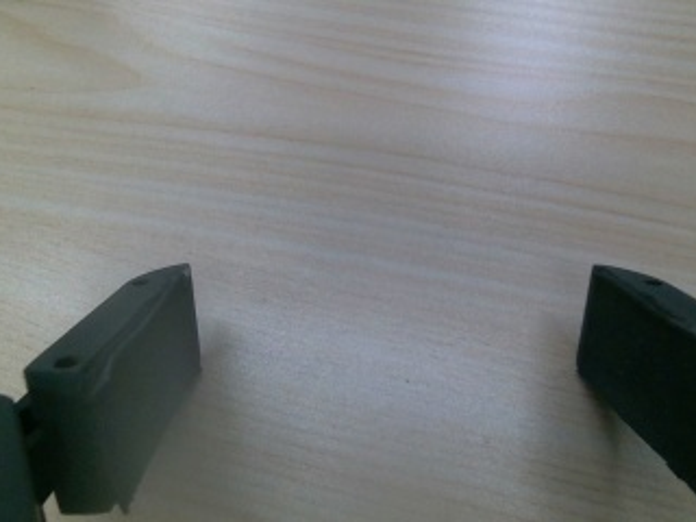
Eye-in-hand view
farther from camera: the spot at x=479, y=131 or the spot at x=525, y=283?
Answer: the spot at x=479, y=131
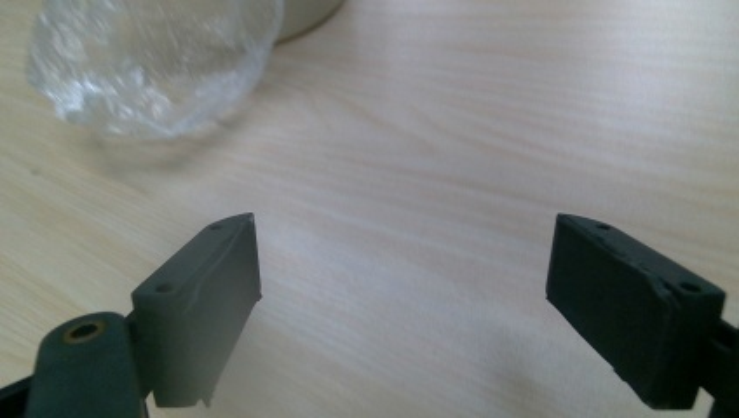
farther from camera: the spot at x=535, y=258 or the spot at x=162, y=169?
Answer: the spot at x=162, y=169
